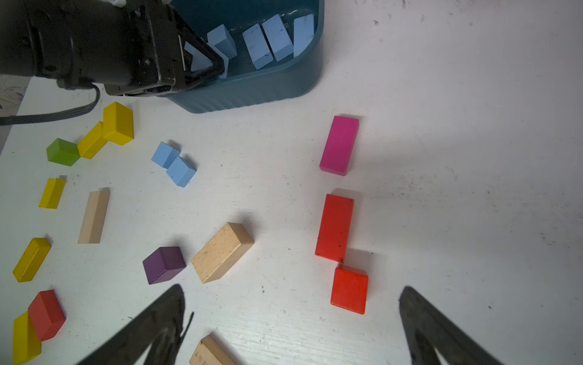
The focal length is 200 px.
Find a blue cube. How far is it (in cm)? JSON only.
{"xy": [181, 171], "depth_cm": 28.2}
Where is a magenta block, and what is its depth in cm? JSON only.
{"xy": [335, 161], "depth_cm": 22.5}
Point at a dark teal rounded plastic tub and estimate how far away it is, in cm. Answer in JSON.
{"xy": [286, 79], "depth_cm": 23.3}
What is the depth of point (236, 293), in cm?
23.5
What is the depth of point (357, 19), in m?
0.278
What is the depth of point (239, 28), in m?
0.334
